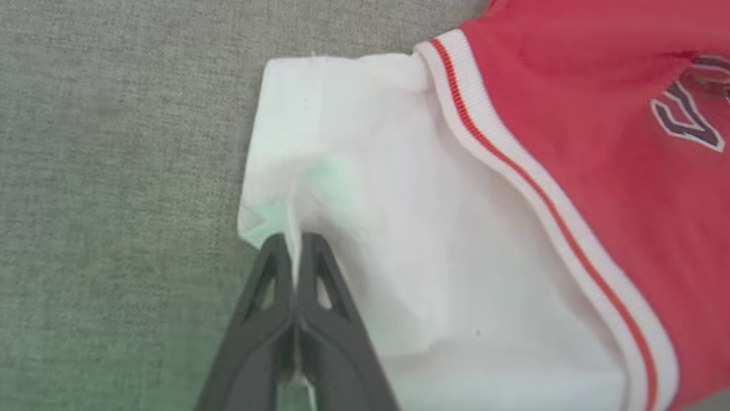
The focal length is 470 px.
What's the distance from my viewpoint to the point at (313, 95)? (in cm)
13.6 cm.

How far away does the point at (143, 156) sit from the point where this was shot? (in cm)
11.9 cm.

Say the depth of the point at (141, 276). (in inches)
4.4 in.

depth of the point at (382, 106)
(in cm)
14.1 cm.

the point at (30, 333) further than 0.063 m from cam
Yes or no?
Yes.

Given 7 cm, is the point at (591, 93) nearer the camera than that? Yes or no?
No.

